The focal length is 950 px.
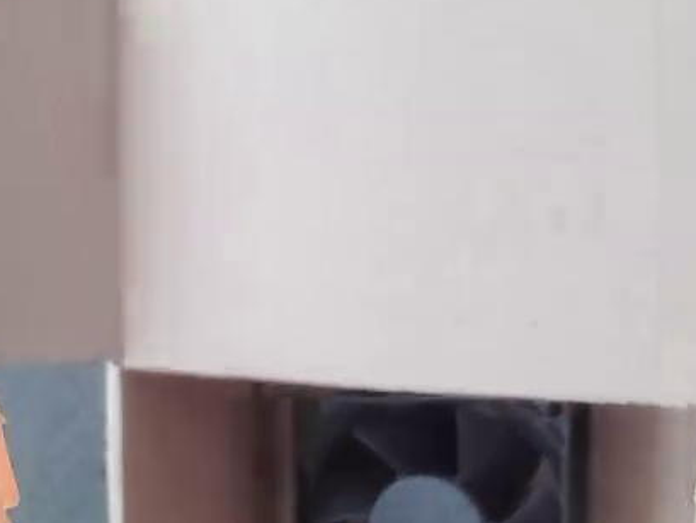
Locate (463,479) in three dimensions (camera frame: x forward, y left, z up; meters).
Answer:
(0.302, -0.038, -0.072)

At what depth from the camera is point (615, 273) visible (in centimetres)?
19.5

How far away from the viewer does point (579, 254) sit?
19.9 cm

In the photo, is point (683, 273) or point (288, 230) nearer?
point (683, 273)

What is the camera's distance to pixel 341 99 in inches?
8.71

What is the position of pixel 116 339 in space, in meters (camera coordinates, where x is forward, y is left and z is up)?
(0.255, 0.064, -0.022)

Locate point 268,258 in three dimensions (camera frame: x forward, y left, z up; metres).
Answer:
(0.234, 0.020, 0.001)

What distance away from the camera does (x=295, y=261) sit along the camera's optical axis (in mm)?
231

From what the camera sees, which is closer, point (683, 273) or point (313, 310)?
point (683, 273)

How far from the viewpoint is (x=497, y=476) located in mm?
299

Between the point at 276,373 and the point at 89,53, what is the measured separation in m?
0.10

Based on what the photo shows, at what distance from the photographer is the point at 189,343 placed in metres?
0.25

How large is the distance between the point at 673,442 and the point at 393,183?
0.436 ft

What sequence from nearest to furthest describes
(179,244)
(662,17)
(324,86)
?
(662,17) → (324,86) → (179,244)

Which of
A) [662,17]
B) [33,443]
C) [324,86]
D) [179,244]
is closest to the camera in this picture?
[662,17]

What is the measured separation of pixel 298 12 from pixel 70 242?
86mm

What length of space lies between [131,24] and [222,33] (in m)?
0.03

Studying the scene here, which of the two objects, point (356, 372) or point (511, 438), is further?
point (511, 438)

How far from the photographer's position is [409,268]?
21.7 cm

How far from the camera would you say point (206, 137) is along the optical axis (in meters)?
0.24

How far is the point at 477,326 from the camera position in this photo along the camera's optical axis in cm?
21.0

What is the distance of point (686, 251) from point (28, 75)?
167 millimetres

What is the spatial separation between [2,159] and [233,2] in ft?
0.24
